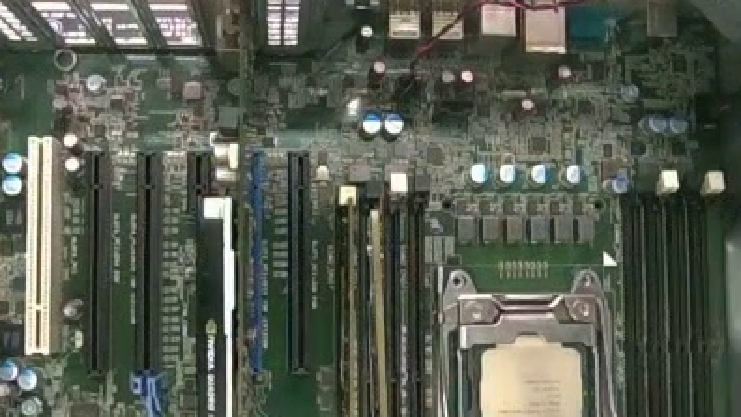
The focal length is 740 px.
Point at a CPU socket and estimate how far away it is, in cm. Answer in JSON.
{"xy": [530, 393], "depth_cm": 30.7}
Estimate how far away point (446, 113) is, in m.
0.318
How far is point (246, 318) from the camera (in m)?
0.271
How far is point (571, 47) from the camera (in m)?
0.324
